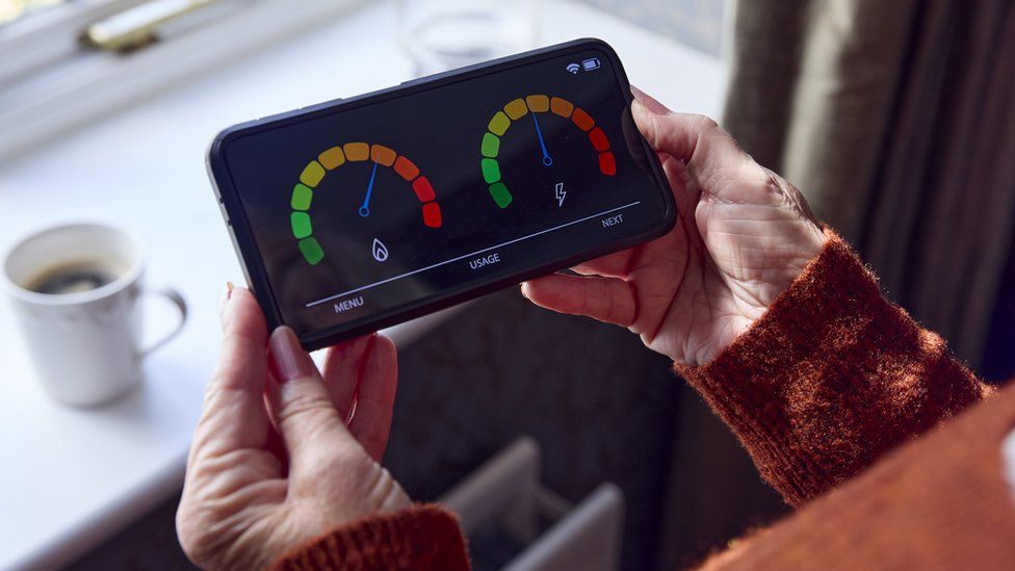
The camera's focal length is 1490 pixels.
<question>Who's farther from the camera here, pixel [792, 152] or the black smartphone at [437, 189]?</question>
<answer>pixel [792, 152]</answer>
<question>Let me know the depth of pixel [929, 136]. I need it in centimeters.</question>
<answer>roughly 73.4 centimeters</answer>
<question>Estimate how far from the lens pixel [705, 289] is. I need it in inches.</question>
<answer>roughly 22.9 inches</answer>
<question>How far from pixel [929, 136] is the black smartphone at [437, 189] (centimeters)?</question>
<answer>roughly 31.5 centimeters</answer>
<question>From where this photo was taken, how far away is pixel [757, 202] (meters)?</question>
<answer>roughly 0.548 meters</answer>
